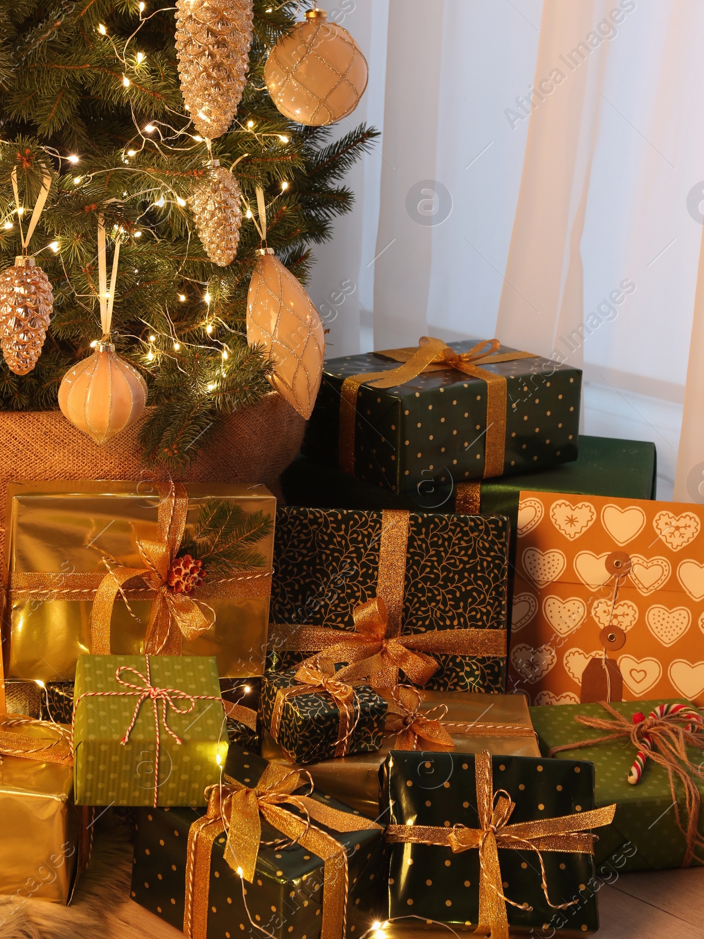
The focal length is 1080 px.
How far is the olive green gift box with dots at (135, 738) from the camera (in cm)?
98.5
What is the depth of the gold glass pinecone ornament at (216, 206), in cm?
106.4
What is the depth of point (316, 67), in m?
1.072
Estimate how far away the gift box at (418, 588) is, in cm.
124.7
